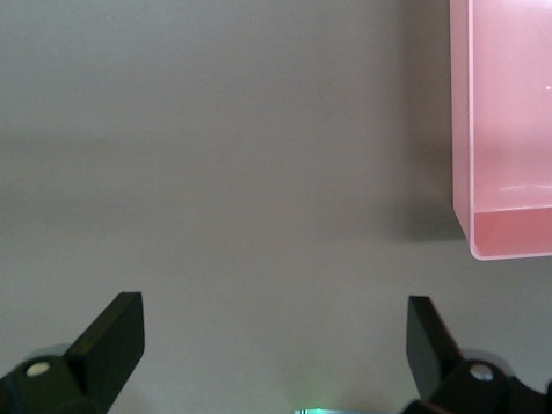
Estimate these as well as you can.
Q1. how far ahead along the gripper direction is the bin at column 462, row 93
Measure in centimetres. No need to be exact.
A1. 32 centimetres

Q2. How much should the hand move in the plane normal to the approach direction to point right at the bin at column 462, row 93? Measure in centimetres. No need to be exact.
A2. 18 centimetres right and 7 centimetres up

